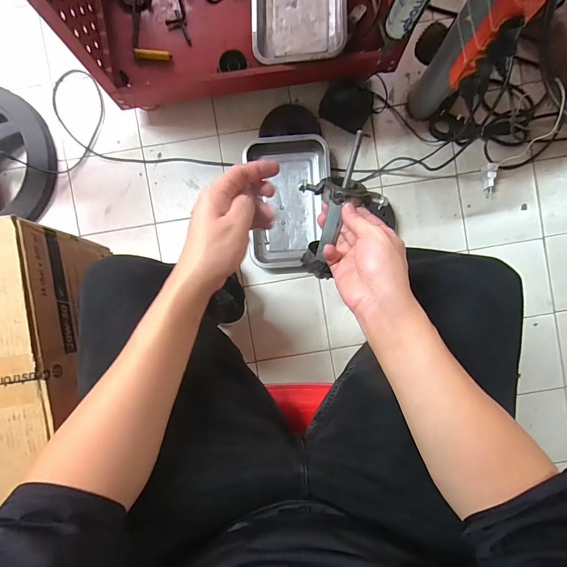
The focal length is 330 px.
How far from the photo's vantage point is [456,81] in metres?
0.694

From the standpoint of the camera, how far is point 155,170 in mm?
913

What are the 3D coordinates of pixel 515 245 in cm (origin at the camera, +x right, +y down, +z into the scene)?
(62.7, -9.6, 88.4)

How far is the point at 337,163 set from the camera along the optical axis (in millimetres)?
897

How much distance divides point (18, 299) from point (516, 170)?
43.64 inches

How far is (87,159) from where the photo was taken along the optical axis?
0.914 metres

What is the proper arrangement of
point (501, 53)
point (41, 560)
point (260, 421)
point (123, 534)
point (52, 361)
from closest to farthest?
point (41, 560) → point (123, 534) → point (260, 421) → point (52, 361) → point (501, 53)

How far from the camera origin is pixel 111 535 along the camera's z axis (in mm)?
247

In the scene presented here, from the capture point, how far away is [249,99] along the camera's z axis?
36.41 inches

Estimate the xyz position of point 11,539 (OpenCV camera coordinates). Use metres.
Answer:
(-0.181, 0.171, 0.208)

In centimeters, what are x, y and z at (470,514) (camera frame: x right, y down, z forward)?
(16.4, 20.4, 26.6)

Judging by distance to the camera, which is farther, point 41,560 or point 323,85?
point 323,85

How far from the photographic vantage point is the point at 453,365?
0.924 ft

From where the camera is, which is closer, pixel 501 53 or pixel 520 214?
pixel 501 53

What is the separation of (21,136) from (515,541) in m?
1.201

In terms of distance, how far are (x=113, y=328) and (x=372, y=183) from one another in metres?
0.747

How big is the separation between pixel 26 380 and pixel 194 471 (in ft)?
0.830

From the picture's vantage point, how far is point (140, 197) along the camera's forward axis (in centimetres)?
91.2

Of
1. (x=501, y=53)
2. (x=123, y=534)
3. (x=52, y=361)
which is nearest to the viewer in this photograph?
(x=123, y=534)

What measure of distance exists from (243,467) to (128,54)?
97.0cm

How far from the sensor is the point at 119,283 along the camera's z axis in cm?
38.7

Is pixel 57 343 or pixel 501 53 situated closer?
pixel 57 343

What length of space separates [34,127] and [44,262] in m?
0.670
